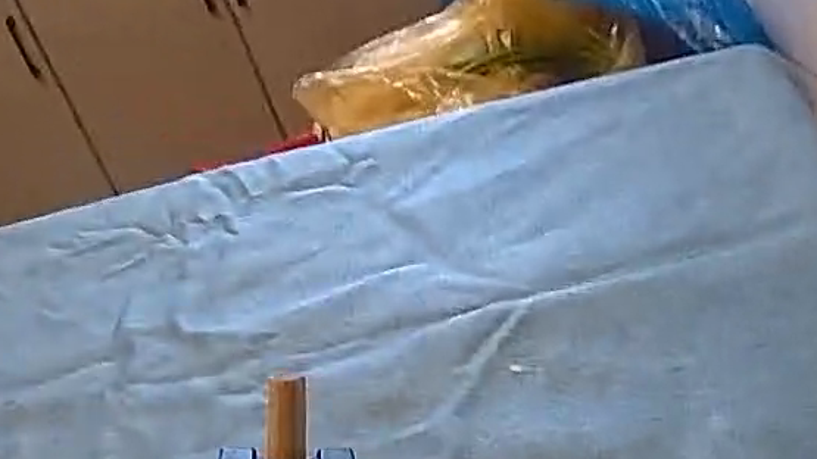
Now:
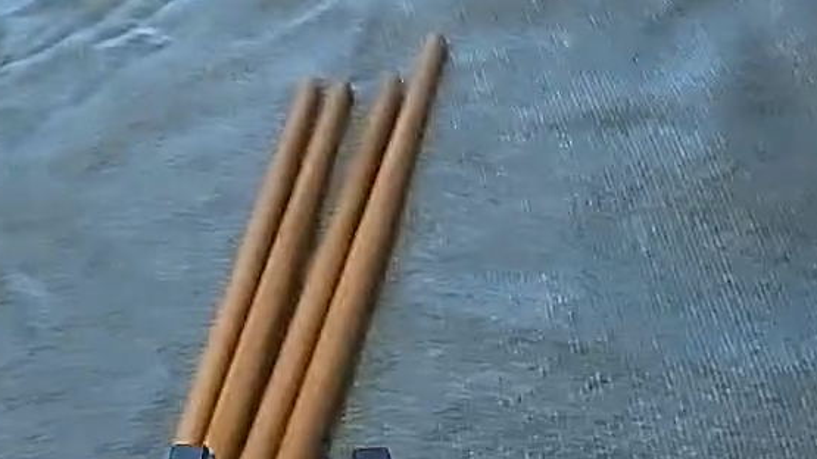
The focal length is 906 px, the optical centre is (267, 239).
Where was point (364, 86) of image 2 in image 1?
out of view
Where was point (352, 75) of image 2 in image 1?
out of view
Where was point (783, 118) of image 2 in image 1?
out of view
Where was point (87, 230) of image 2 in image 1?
out of view
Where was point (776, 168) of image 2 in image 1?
out of view
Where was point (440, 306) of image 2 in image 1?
out of view
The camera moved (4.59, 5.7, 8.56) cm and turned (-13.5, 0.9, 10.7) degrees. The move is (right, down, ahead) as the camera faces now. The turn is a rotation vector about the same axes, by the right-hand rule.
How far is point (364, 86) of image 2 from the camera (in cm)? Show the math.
Match in image 1: out of view, so can't triangulate
Depth by eye ~ 26.5 cm
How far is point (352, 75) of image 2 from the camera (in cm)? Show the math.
Match in image 1: out of view, so can't triangulate
Depth by eye ~ 27.0 cm
